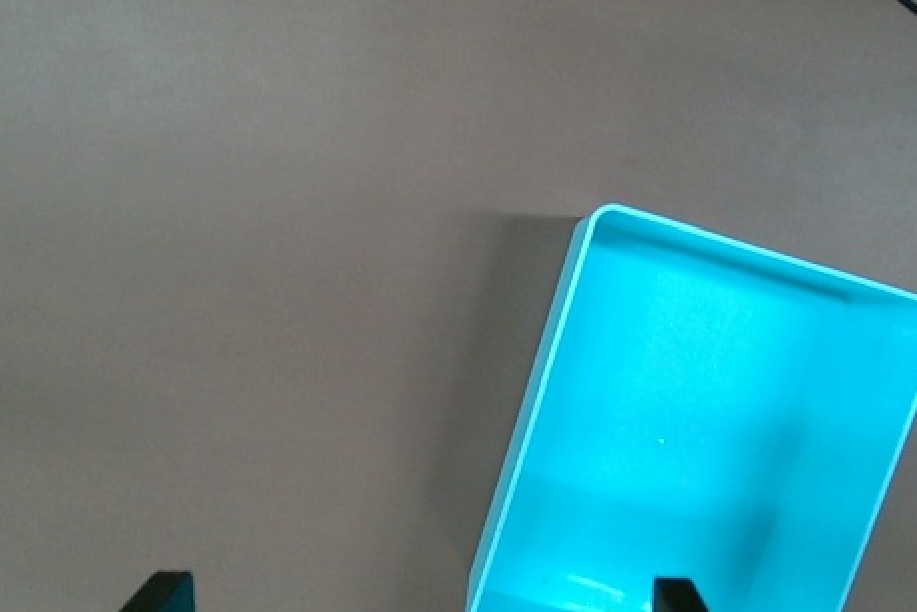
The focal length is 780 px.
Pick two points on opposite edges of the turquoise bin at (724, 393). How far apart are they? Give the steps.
Physical size ≈ 24.4 cm
Edges: (516, 429), (867, 537)
Size in pixels = √((867 - 516)² + (537 - 429)²) = 367 px
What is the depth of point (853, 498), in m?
0.527
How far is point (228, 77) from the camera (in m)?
0.549
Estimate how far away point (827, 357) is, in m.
0.596
